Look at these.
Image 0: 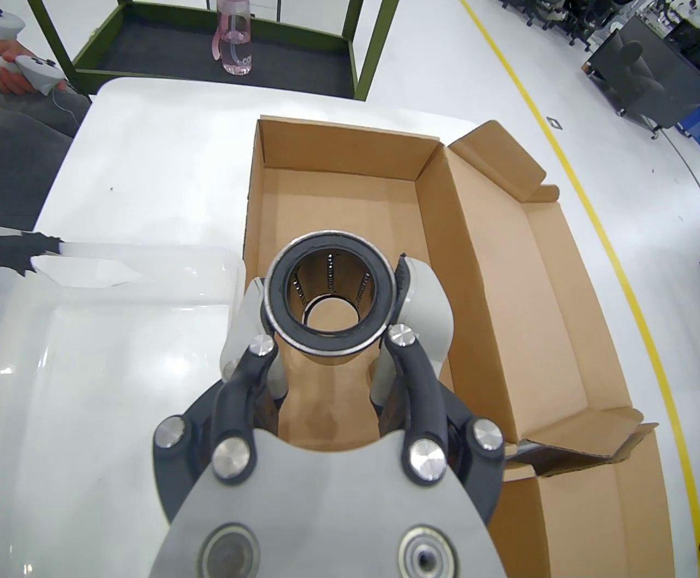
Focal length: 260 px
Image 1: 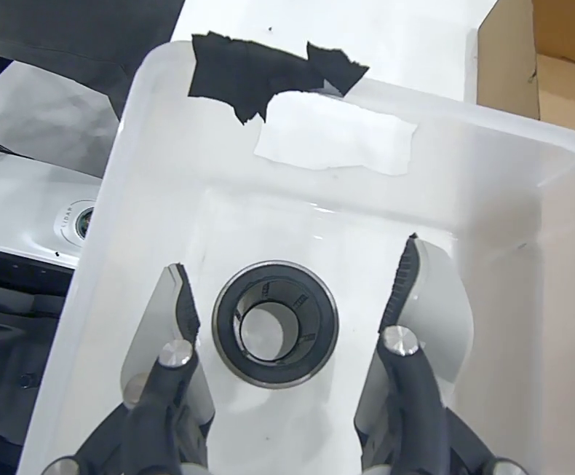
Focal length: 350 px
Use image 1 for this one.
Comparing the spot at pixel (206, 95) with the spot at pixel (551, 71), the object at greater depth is the spot at pixel (551, 71).
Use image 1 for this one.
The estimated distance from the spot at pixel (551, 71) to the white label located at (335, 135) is 9.6 inches.
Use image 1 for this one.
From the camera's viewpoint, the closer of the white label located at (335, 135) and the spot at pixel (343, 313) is the white label located at (335, 135).
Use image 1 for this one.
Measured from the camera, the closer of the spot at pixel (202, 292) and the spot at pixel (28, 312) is the spot at pixel (202, 292).
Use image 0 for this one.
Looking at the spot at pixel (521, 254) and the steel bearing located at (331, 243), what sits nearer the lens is the steel bearing located at (331, 243).
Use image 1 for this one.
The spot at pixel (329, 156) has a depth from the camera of 7.3 inches.
